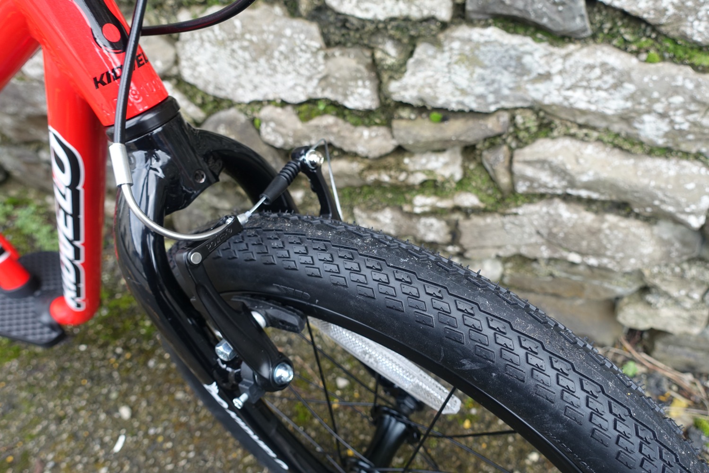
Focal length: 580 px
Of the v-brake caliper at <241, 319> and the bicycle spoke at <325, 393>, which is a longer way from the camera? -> The bicycle spoke, it's more distant.
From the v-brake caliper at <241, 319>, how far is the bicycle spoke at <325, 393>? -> Around 0.143 metres, point to point.
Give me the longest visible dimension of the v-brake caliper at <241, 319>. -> Maybe 0.156 metres.
